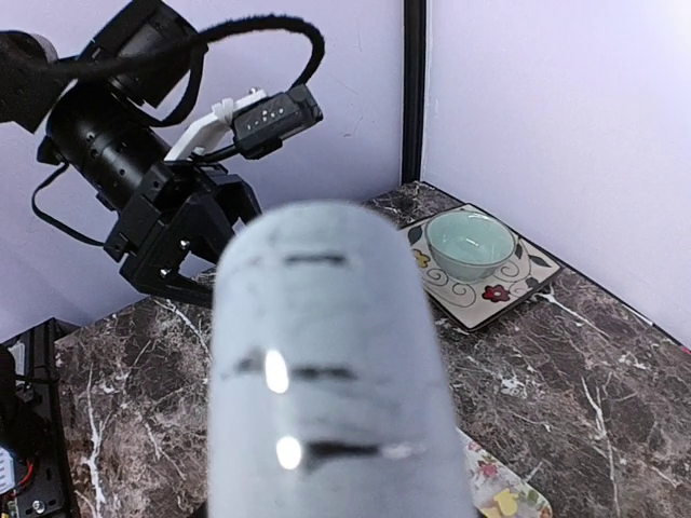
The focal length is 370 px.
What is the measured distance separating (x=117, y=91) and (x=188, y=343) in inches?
12.36

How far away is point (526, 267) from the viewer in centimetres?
48.5

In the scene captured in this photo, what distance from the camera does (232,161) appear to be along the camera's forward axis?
52.6cm

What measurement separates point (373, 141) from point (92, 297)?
0.558 meters

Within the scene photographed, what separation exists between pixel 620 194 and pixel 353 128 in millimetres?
451

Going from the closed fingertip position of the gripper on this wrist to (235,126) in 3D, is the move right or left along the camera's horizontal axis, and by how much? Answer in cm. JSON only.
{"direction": "left", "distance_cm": 5.8}

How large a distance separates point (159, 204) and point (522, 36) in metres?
0.537

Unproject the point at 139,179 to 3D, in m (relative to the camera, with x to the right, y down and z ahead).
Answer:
(-0.117, -0.048, 0.196)

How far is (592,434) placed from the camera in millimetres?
295

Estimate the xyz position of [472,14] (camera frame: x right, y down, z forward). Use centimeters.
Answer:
(22.0, -39.4, 47.8)

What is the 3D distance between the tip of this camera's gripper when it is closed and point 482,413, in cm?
30.3

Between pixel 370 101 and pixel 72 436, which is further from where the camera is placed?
pixel 370 101

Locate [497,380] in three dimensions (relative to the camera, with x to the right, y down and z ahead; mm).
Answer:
(176, 132, 364)

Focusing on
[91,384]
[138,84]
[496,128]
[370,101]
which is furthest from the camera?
[370,101]

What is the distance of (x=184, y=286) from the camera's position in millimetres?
195

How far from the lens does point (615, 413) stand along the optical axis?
30.5cm

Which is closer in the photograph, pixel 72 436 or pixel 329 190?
pixel 72 436

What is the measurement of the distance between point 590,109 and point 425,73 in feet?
1.045

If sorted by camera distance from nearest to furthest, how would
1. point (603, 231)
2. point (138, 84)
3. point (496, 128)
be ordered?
point (138, 84), point (603, 231), point (496, 128)

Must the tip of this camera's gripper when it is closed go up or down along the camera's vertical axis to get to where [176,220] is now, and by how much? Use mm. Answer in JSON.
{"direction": "up", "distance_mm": 72}

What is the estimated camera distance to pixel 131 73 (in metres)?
0.192

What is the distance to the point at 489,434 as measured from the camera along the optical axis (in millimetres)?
317

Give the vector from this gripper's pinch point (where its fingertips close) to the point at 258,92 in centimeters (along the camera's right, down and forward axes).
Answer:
(-4.4, -14.6, 9.8)

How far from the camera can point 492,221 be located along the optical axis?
471mm

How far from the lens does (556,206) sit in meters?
0.509

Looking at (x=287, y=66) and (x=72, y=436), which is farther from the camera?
(x=287, y=66)

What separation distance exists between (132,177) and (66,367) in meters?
0.362
